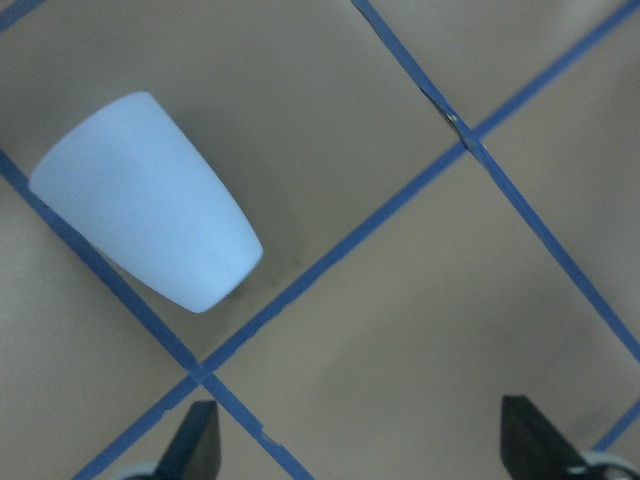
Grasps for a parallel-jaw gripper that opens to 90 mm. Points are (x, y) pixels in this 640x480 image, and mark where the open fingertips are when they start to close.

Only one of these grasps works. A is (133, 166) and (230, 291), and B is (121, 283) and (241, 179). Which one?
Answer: B

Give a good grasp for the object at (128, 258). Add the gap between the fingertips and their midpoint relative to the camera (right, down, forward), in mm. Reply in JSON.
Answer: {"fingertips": [[107, 269], [218, 154]], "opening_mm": 86, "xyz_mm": [-86, -17, 254]}

